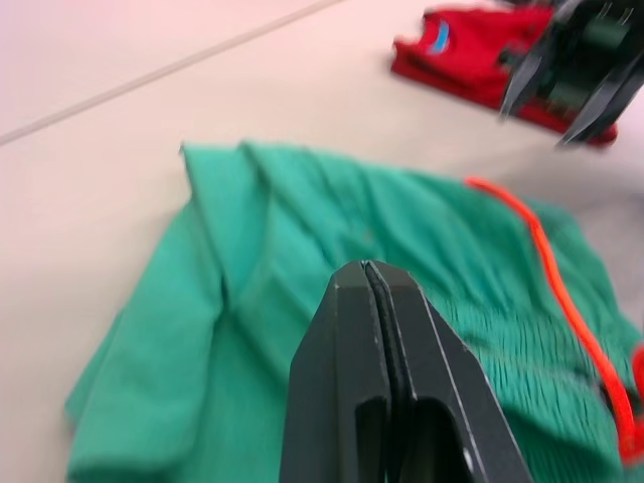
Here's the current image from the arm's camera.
Query: Depth ordering question: the spot at pixel (431, 33) in front of the spot at pixel (473, 313) relative to the camera?
Result: no
Query: Report the depth value at the spot at pixel (624, 248). No need to be exact. Don't use digits.
Result: two hundred seventy-two millimetres
Query: Camera-to-spot at pixel (474, 365) range? No need to be exact. Don't use digits.
Result: sixty-three millimetres
Query: Farther one, the spot at pixel (360, 167) or the spot at pixel (202, 210)?
Result: the spot at pixel (360, 167)
Query: From this vantage point, how far off is the spot at pixel (337, 318)? No need to be exact. Don't use digits.
Result: sixty-eight millimetres
